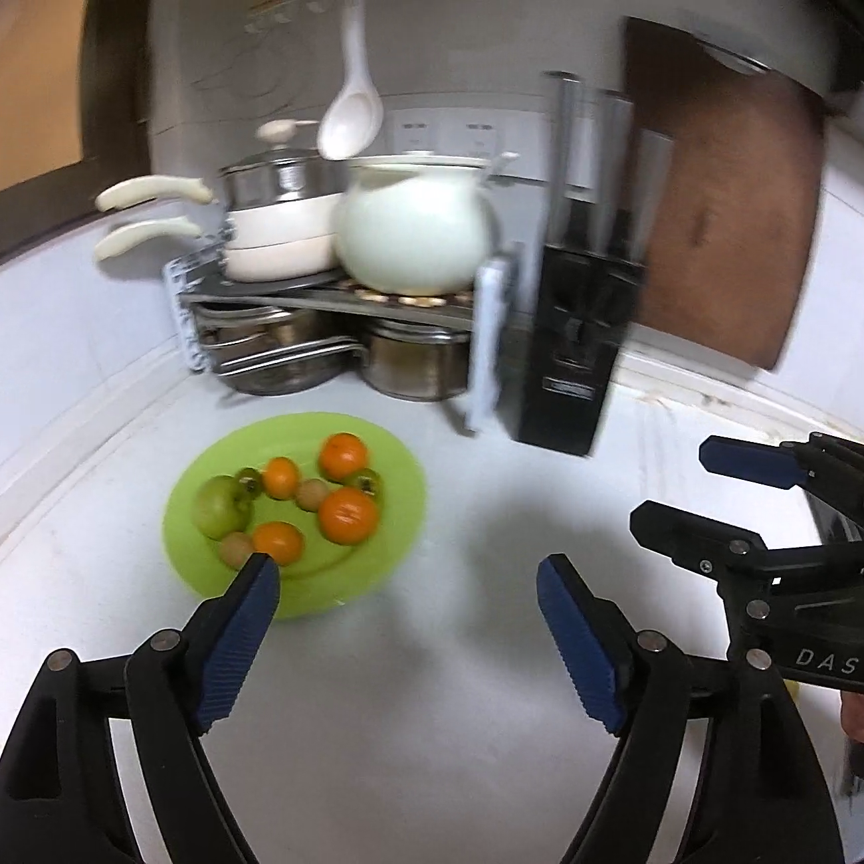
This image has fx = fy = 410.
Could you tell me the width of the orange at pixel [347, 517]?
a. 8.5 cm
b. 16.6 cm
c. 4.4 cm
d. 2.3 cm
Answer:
c
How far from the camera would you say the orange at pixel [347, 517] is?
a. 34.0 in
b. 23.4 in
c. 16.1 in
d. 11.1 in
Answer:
d
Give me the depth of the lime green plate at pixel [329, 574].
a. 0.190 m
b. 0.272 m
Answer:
b
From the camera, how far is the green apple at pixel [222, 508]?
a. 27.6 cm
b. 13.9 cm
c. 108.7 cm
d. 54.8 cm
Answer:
a
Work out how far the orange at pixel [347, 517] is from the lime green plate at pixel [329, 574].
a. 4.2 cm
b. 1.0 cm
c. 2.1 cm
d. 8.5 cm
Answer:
a
